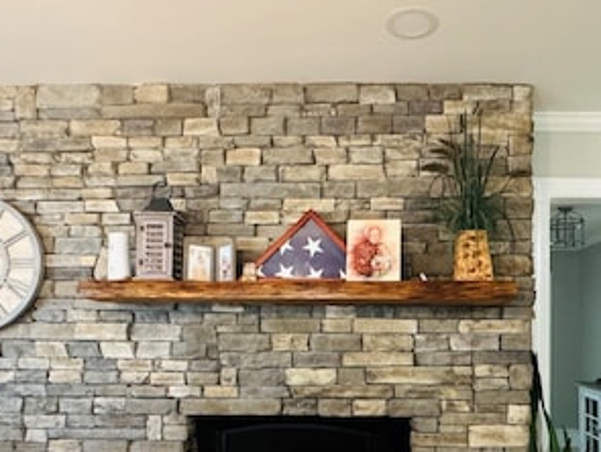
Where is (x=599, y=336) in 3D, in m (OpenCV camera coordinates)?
(3.15, 1.16, 5.26)

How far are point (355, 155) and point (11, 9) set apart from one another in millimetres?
1212

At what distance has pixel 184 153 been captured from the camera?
2.38m

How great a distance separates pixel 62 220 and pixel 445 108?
1628 millimetres

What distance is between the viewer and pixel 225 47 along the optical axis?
2.11m

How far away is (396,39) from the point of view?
6.45 ft

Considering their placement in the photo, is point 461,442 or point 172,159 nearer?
point 461,442

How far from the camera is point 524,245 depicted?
210 cm

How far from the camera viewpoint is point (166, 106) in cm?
242

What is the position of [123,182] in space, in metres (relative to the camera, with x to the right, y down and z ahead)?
(-0.71, -0.15, 2.40)

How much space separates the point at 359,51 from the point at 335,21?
21 cm

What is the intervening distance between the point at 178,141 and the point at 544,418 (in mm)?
1912

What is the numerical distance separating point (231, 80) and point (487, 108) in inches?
40.7

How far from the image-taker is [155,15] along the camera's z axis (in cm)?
193

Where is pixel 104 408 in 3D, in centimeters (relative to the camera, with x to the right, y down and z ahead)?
(-79, 76, 223)

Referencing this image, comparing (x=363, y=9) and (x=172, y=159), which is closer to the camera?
(x=363, y=9)

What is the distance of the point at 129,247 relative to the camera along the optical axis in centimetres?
227

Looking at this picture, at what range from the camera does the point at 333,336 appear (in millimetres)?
2141

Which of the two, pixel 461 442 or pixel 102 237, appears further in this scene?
pixel 102 237

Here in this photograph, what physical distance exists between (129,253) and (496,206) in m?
1.46

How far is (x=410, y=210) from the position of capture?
2.20 meters
